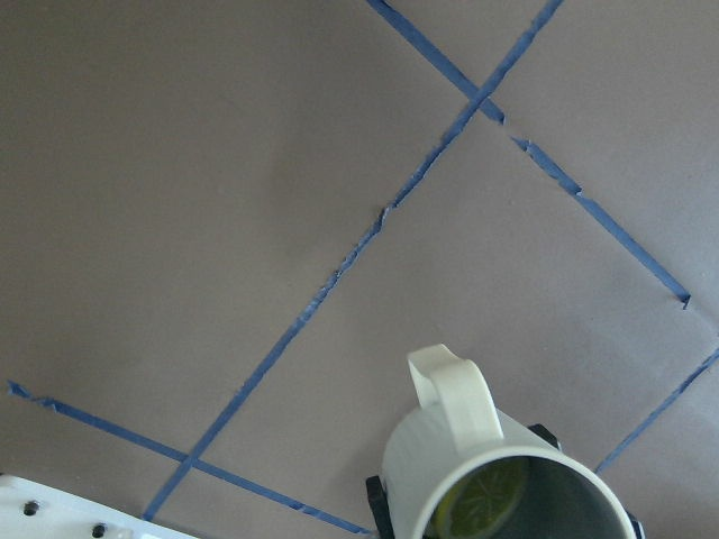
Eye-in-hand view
Q1. Estimate the real-world distance between point <58, 53> and the cup located at <492, 456>.
[A] 0.345 meters
[B] 1.180 meters
[C] 0.784 meters
[D] 0.520 meters
A1. A

Q2. How long would a straight line from point <56, 458> to point <198, 354> be?
[A] 0.088 meters
[B] 0.156 meters
A2. B

Q3. Which is farther away in this picture, point <309, 425> or point <461, 405>?
[A] point <309, 425>
[B] point <461, 405>
A3. A

Q4. hey which is further back, point <56, 458> or the cup located at <492, 456>
[A] point <56, 458>
[B] the cup located at <492, 456>
A4. A

